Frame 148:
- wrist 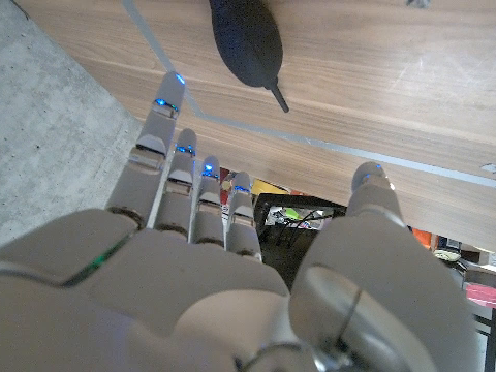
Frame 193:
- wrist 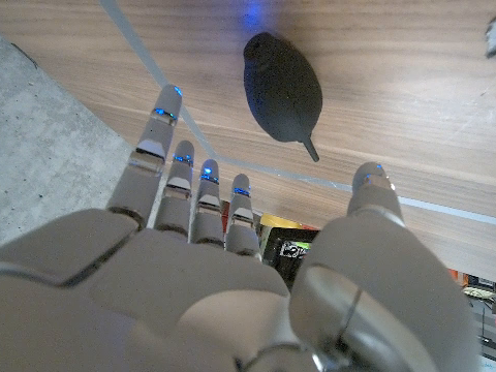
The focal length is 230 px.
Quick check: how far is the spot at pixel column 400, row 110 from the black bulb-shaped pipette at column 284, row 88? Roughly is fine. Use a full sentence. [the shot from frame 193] The 3D distance between the spot at pixel column 400, row 110 and the black bulb-shaped pipette at column 284, row 88 comes to 0.10 meters.
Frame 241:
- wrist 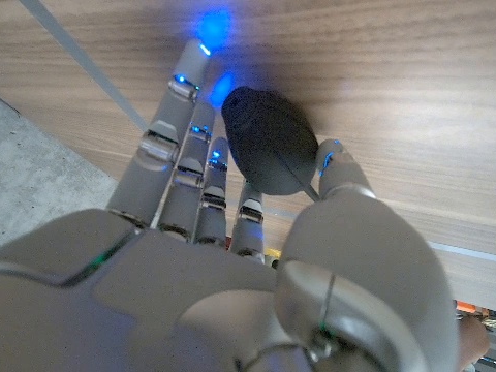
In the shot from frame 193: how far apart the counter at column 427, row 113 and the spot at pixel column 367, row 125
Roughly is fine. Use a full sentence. The distance separating the counter at column 427, row 113 and the spot at pixel column 367, row 125 is roughly 0.04 meters.
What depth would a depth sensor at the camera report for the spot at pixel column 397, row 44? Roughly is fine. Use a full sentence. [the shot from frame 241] The camera is separated from the spot at pixel column 397, row 44 by 0.10 meters.
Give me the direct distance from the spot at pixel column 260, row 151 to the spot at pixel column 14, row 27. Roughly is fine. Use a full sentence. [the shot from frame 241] The distance separating the spot at pixel column 260, row 151 and the spot at pixel column 14, row 27 is roughly 0.21 meters.
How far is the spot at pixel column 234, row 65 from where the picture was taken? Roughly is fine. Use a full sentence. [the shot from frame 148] The depth of the spot at pixel column 234, row 65 is 0.20 meters.
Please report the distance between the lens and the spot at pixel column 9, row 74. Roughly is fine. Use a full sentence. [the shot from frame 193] The spot at pixel column 9, row 74 is at a depth of 0.31 meters.
